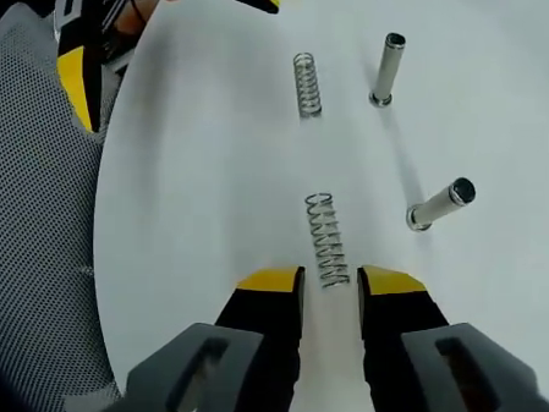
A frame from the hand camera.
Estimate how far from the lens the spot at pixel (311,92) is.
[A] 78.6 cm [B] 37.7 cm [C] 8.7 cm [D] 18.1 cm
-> D
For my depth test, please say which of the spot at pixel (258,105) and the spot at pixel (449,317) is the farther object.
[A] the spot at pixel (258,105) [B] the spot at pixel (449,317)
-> A
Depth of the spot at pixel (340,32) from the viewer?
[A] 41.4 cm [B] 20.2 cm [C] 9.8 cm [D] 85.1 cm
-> B
